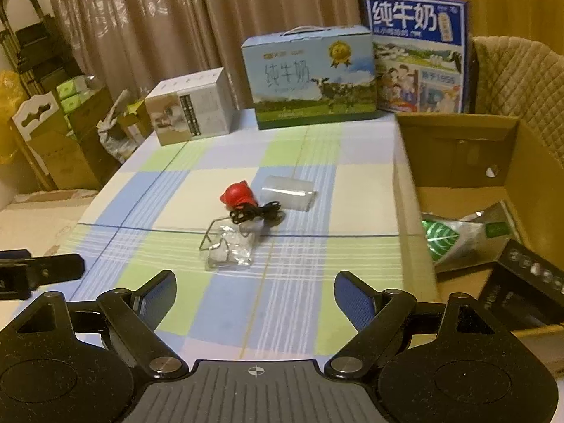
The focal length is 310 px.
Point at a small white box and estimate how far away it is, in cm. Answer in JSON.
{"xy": [190, 106], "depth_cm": 67.4}
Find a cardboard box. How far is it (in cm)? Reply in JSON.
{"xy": [310, 74], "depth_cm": 60.2}
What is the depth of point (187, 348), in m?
0.319
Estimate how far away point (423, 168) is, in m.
0.425
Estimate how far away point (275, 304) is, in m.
0.348
